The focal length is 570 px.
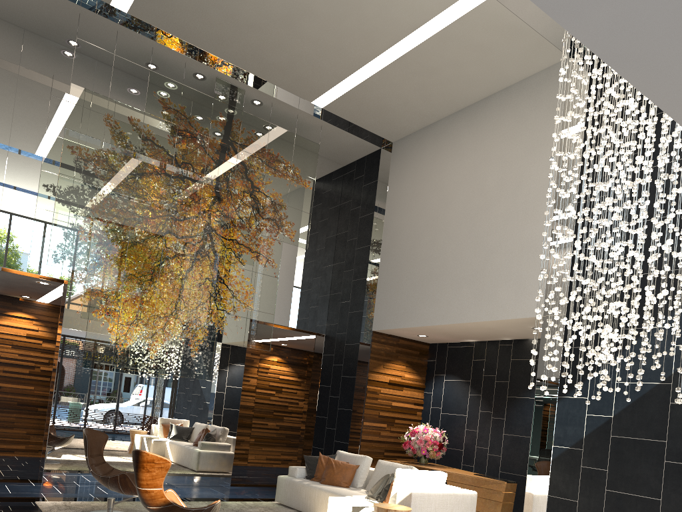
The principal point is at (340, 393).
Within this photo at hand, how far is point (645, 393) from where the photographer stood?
5.71 m

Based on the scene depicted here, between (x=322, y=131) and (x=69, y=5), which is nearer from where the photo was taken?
(x=69, y=5)

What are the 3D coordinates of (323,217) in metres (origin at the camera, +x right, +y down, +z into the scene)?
(-0.32, -3.19, 10.36)

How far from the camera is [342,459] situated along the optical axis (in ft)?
26.5

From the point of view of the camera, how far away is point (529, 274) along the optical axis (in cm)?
700

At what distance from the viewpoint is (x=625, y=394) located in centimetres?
537

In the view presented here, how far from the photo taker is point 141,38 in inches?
293

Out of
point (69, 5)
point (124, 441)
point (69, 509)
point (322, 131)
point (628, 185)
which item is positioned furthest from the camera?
point (322, 131)

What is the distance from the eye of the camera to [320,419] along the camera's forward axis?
405 inches

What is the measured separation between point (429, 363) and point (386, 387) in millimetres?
1016

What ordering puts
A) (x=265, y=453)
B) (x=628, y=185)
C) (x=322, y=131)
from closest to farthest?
(x=628, y=185), (x=322, y=131), (x=265, y=453)

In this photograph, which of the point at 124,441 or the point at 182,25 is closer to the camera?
the point at 182,25

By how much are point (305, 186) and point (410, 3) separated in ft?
10.6

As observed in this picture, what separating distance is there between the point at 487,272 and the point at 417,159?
2592 millimetres

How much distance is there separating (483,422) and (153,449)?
509cm

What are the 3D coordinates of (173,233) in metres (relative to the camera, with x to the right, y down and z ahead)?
(-2.29, -2.19, 7.85)

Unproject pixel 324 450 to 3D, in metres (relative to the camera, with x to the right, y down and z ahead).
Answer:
(-0.29, 0.99, 10.09)

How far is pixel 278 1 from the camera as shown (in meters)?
6.48

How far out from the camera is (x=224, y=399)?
369 inches

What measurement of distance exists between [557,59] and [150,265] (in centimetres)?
571

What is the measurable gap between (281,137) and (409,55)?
239 cm

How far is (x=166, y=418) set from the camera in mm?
8820

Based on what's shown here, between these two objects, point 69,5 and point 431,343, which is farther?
point 431,343
